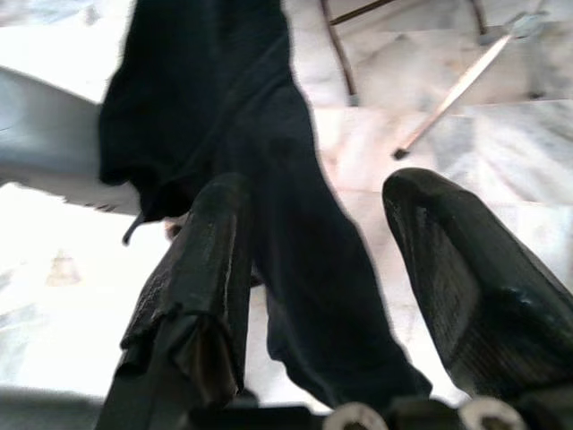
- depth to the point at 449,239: 6.6 centimeters
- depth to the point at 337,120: 100.9 centimeters
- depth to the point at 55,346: 85.7 centimeters
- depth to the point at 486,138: 93.4 centimeters
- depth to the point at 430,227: 7.3 centimeters
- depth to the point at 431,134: 95.6 centimeters
